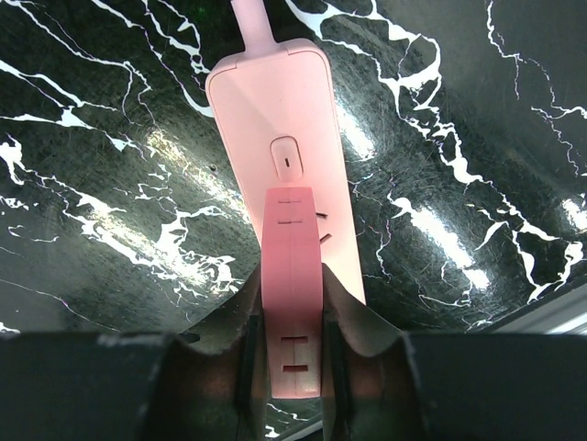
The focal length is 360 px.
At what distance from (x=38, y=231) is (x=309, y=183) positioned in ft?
0.468

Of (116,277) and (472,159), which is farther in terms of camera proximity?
(116,277)

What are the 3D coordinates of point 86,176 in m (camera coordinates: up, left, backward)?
(0.022, 0.098, -0.166)

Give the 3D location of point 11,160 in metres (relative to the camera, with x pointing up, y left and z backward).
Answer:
(0.028, 0.127, -0.158)

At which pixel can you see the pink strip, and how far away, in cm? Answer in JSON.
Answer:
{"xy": [276, 102], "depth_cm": 12.6}

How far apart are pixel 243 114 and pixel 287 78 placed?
20 mm

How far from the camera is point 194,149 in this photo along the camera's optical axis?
16.3cm

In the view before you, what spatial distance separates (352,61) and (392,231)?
9.4 cm

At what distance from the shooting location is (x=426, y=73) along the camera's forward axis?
0.152 meters

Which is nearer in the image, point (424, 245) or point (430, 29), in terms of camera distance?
point (430, 29)

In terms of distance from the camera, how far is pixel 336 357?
0.083 m

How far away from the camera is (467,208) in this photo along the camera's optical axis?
19.5 cm

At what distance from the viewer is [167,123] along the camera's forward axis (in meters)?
0.155

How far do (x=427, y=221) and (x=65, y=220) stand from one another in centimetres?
19.0

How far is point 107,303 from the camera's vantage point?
214 millimetres

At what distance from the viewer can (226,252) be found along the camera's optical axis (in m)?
0.199

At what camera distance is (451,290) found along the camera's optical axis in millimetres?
234

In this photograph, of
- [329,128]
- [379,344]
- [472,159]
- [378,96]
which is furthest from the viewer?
[472,159]
